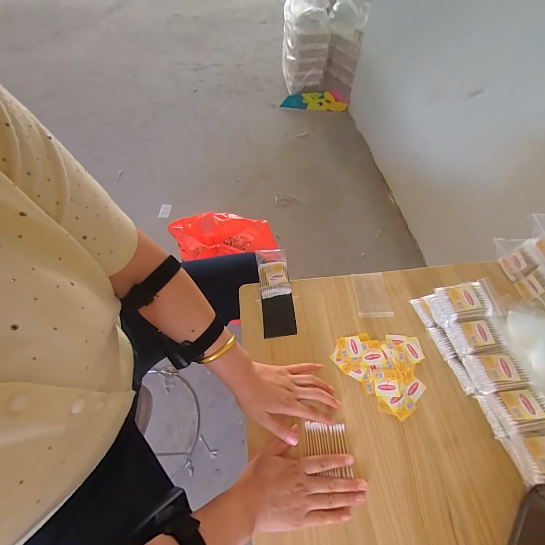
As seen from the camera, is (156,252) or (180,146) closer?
(156,252)

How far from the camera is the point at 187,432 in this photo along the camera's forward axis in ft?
2.89

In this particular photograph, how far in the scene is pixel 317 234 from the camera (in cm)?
136.7

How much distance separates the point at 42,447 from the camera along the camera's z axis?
189 mm

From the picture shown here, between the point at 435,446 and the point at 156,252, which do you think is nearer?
the point at 156,252

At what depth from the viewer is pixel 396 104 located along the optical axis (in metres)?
1.52

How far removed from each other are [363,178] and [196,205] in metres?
0.91

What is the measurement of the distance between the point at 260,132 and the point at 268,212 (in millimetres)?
682

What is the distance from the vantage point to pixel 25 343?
18.5 centimetres

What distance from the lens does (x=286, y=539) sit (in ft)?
1.22

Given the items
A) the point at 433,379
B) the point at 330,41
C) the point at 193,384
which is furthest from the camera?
the point at 330,41

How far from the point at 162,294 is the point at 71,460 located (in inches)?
6.99

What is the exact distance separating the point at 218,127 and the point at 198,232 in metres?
1.08

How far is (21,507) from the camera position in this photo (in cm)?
17.6

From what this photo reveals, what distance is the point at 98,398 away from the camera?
0.25m

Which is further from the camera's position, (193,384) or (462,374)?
(193,384)

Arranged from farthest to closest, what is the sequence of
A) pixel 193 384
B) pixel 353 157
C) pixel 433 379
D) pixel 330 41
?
1. pixel 330 41
2. pixel 353 157
3. pixel 193 384
4. pixel 433 379

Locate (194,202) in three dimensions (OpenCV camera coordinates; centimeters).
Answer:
(-40.3, -36.2, 146.2)

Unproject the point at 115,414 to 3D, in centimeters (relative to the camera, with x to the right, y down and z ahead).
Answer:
(-16.3, 14.7, 29.3)

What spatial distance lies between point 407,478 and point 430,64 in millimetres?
1645

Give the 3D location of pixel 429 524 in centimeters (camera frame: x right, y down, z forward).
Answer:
(21.7, 34.8, 39.1)

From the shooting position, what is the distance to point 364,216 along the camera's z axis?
56.55 inches

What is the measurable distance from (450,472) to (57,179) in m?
0.61
